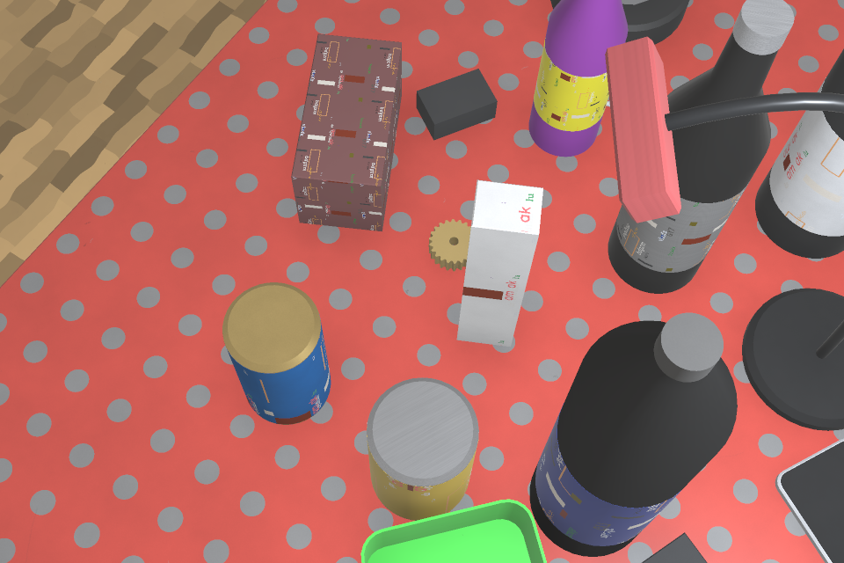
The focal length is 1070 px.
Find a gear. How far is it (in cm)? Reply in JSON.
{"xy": [445, 243], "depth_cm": 86.3}
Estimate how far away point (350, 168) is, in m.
0.819
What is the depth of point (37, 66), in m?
1.787
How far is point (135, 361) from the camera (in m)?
0.830
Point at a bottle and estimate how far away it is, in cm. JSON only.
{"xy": [707, 157], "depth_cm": 68.7}
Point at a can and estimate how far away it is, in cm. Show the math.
Pixel: (421, 447)
Opposite edges: (368, 454), (477, 443)
Apparent span = √((477 - 368)² + (454 - 443)²) = 110 px
Actual span ≈ 7.2 cm
Depth = focal length · actual span / apparent span = 1070 · 7.2 / 110 = 70.0 cm
